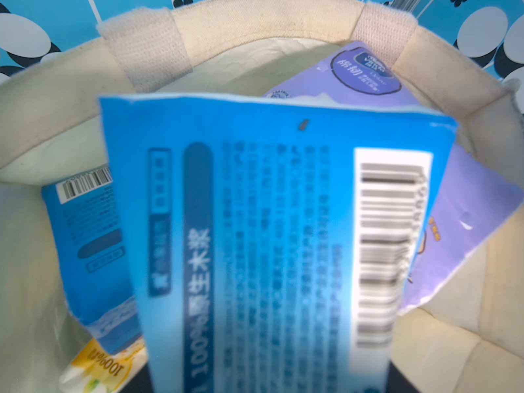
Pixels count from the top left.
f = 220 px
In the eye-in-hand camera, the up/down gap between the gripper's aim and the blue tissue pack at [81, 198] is 3 cm up.
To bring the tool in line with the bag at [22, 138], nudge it left.
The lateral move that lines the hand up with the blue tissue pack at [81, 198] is 10 cm left.
